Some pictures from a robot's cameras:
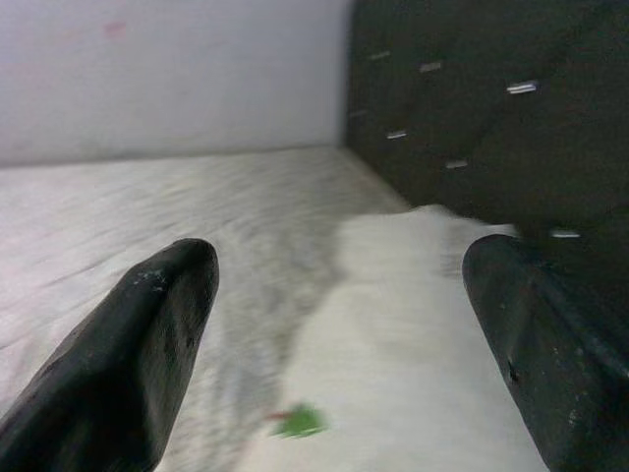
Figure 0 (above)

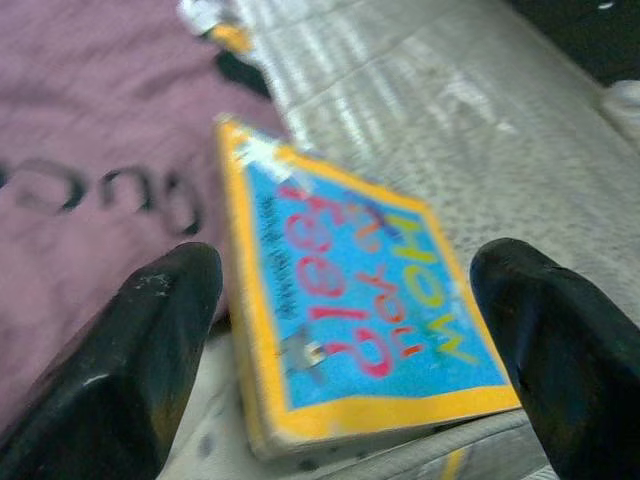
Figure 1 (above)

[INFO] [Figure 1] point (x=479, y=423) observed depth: 192 mm.
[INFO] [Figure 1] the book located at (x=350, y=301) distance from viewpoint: 171 mm.
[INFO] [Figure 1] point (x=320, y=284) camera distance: 166 mm.
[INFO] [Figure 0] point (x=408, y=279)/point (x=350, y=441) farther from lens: Point (x=408, y=279).
